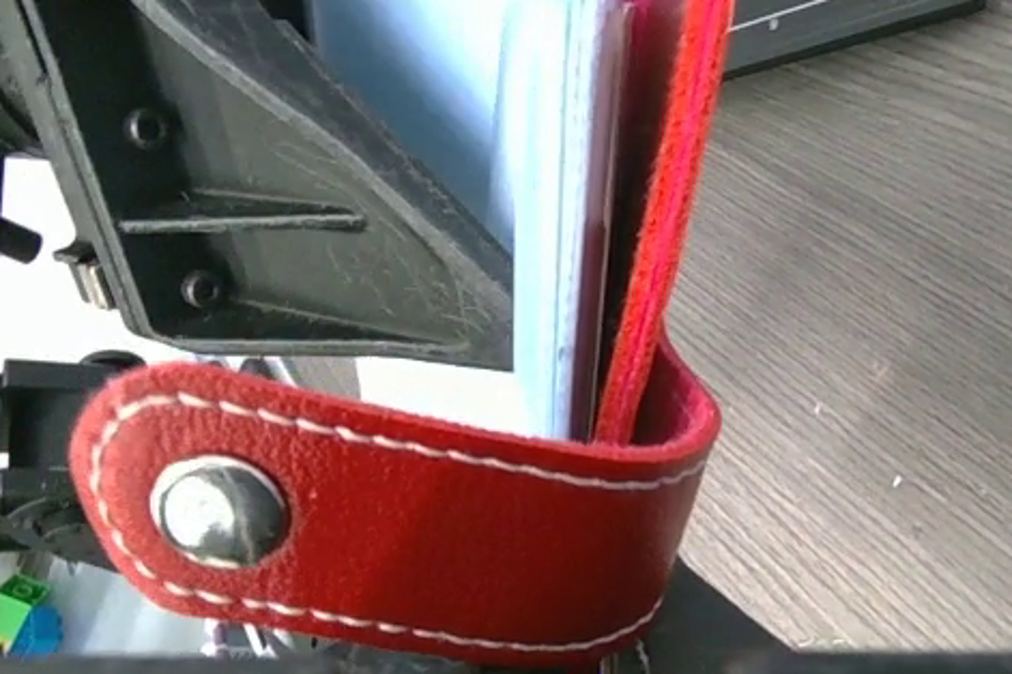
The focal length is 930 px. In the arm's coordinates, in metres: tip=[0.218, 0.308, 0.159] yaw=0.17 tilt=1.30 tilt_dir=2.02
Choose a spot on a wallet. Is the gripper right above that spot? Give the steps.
Wallet: pixel (480, 546)
Going straight down, the gripper lands at: (962, 574)
Error right in the image ≈ 0.050 m, ignoring height (the point only appears left of the landing spot because of the viewpoint)
Error up in the image ≈ -0.018 m, ignoring height (the point only appears above the landing spot because of the viewpoint)
Image right, in the arm's axes = (cos(yaw), sin(yaw)) = (cos(0.17), sin(0.17)) = (0.986, 0.169)
Image up, in the arm's axes = (-sin(yaw), cos(yaw)) = (-0.169, 0.986)
Move = error right × image right + error up × image up = 0.050 × (0.986, 0.169) + (-0.018) × (-0.169, 0.986) = (0.052, -0.009) m
Target = tip + move = (0.218, 0.308) + (0.052, -0.009) = (0.270, 0.299) m
Distance to move = √(0.052² + (-0.009)²) = 0.053 m
Lined up (within 0.02 m)? 0.053 ≥ 0.02, so no
